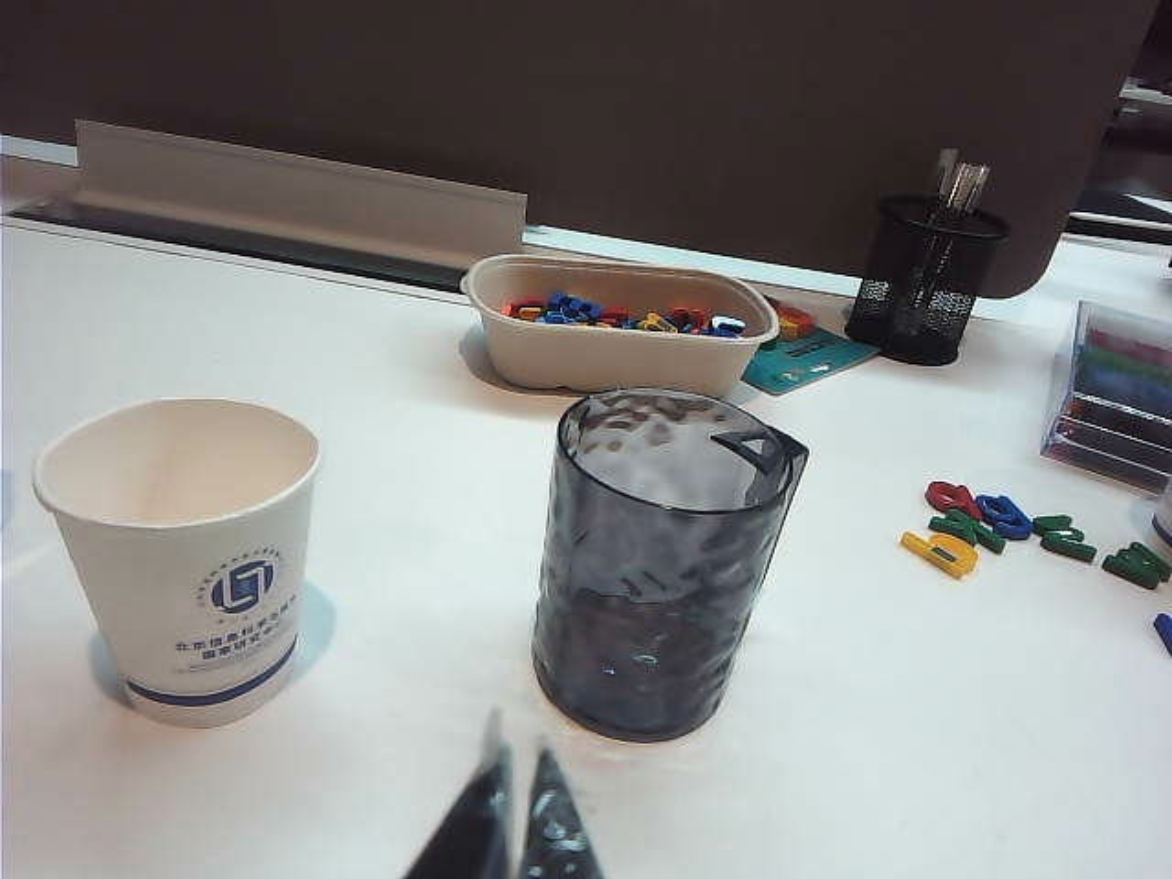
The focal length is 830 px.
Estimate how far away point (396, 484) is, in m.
0.39
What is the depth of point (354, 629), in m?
0.31
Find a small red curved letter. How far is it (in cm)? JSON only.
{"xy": [951, 497], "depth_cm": 43.9}
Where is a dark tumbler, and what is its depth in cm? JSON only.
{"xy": [663, 559], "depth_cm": 24.0}
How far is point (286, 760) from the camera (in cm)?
25.7
